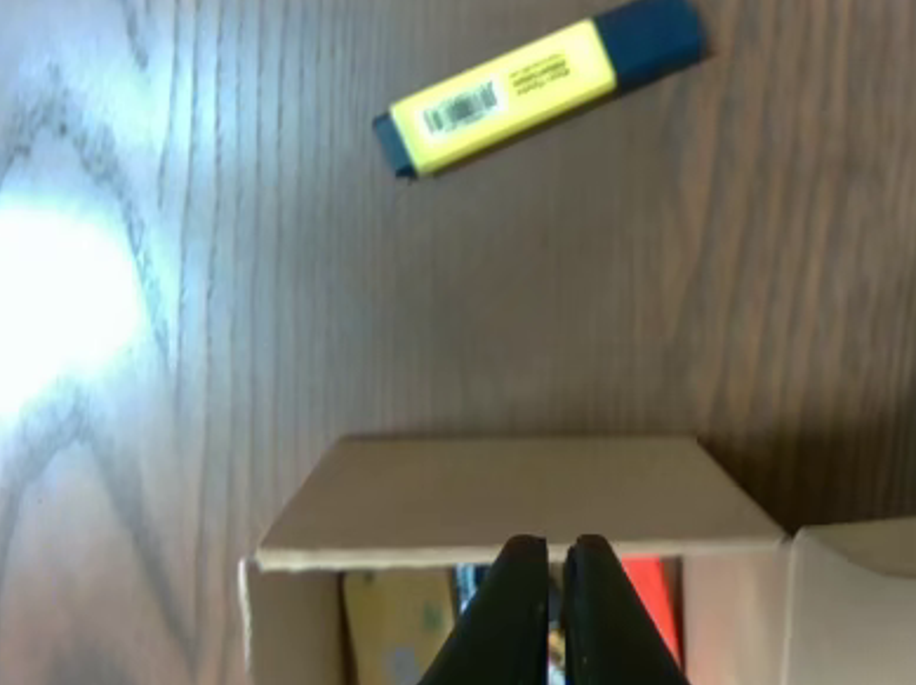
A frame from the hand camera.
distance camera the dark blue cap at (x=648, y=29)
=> 258 millimeters.
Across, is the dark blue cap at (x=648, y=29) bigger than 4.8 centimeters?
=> Nope.
